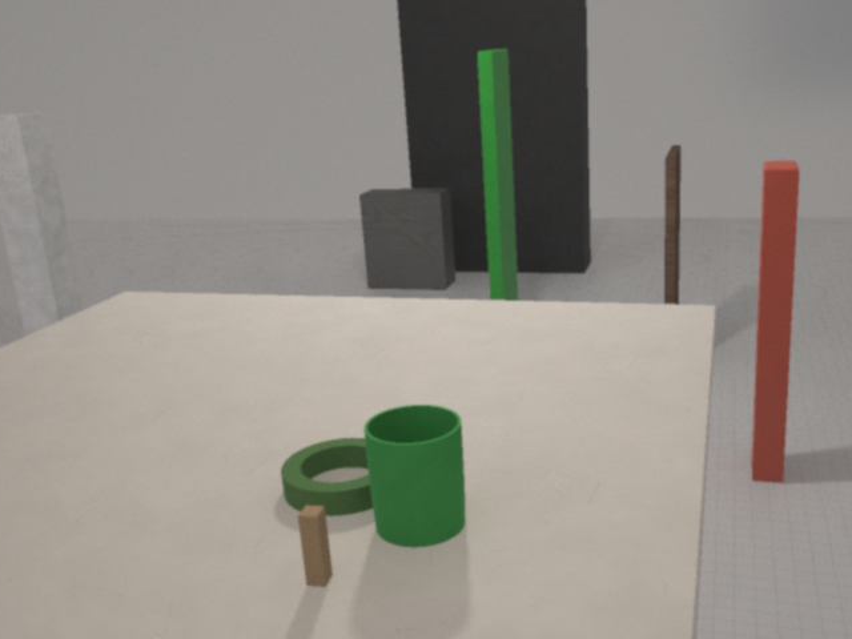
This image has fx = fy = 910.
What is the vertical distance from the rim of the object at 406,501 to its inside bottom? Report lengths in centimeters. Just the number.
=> 8.9
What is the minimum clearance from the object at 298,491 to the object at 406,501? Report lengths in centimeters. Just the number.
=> 1.2
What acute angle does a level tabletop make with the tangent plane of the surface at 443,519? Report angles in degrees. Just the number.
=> 88
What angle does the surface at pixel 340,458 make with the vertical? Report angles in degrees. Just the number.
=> 0
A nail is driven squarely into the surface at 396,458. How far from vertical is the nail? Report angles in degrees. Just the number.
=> 90
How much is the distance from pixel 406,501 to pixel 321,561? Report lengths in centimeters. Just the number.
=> 8.3
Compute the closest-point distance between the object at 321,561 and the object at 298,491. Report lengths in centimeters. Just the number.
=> 9.0
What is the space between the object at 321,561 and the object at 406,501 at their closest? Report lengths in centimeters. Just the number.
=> 5.9
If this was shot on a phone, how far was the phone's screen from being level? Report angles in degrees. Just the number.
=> 73
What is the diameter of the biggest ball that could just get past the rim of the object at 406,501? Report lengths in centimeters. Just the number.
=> 7.5
